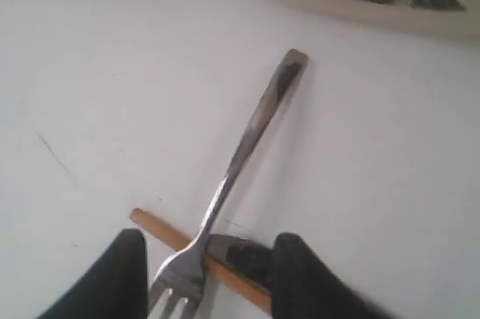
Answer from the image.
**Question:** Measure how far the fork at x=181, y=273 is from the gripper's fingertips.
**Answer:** 4.8 in

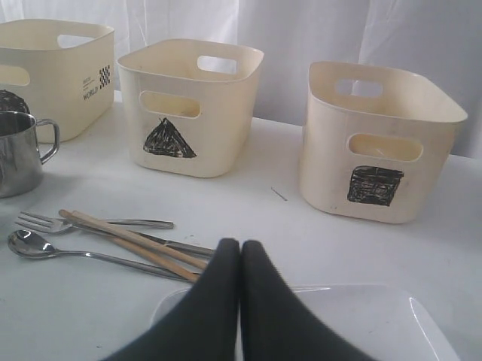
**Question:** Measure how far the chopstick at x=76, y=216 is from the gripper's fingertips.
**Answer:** 13.6 in

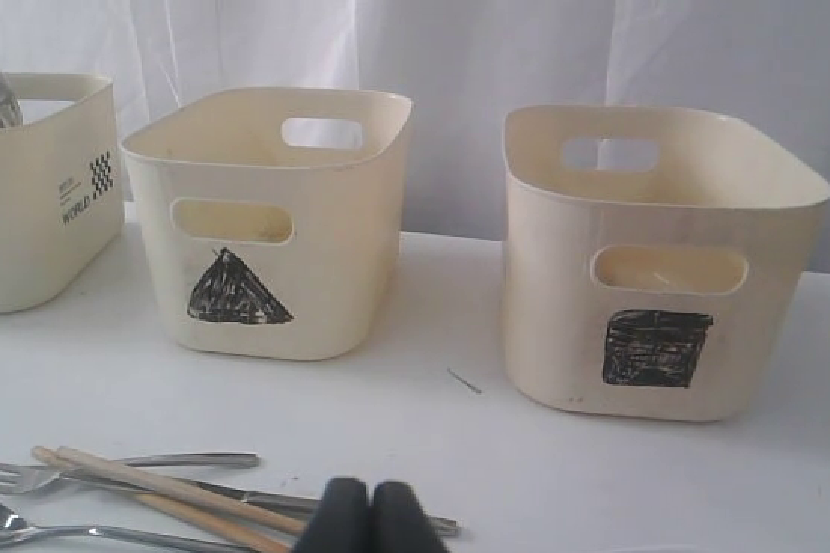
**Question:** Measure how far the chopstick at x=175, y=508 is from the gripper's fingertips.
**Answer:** 11.5 in

